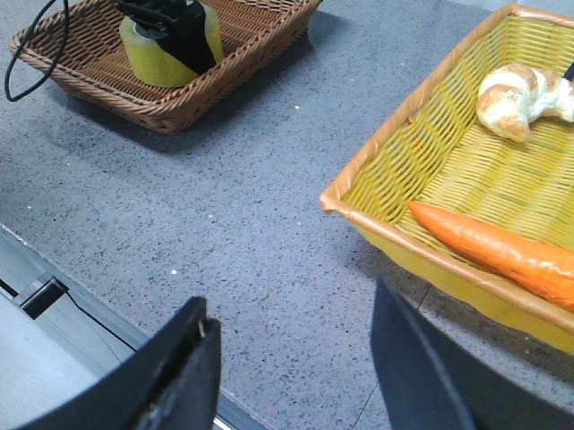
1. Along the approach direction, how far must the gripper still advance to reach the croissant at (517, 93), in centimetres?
Approx. 33.1cm.
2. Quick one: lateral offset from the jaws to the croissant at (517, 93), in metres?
0.213m right, roughly.
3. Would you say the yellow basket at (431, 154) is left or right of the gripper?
Pretty sure it's right.
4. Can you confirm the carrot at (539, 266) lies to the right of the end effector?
yep
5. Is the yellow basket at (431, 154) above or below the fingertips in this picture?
In the picture, the yellow basket at (431, 154) is above the fingertips.
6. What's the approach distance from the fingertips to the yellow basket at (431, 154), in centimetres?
About 29.9cm.
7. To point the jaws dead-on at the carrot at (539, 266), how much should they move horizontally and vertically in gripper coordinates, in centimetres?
It's 16.5cm right and 7.1cm down in the gripper's frame.
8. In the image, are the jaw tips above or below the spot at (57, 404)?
The jaw tips appear above the spot at (57, 404) in the image.
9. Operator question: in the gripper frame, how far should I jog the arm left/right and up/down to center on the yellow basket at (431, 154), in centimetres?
Move 13.0cm right and 2.9cm down.
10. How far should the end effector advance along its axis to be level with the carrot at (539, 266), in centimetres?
It's 16.6cm.
